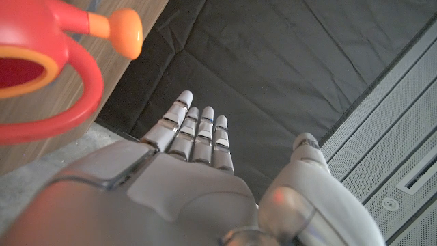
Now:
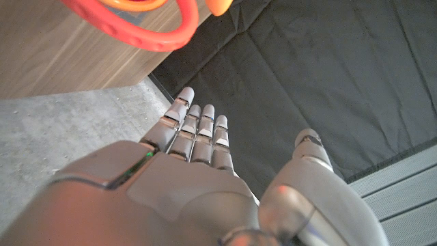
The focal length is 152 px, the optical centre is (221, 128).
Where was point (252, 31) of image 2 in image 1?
[190, 46]
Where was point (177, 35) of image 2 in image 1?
[78, 107]
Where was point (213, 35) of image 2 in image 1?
[152, 61]
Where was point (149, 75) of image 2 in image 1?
[95, 120]
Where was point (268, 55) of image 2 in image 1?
[212, 65]
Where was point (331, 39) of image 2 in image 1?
[261, 36]
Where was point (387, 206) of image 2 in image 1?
[352, 156]
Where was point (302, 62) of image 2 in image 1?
[244, 62]
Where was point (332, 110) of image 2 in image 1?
[282, 95]
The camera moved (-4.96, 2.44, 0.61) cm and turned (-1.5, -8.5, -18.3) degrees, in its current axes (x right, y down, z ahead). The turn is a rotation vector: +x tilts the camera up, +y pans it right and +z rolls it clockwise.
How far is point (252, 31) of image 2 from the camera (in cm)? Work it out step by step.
Same point in image 1: (190, 46)
Lens distortion: small, but non-square pixels can throw off triangulation
Depth by eye ≈ 52.3 cm
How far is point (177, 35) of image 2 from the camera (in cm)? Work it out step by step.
Same point in image 1: (78, 107)
Lens distortion: small, but non-square pixels can throw off triangulation
Depth by eye ≈ 13.7 cm
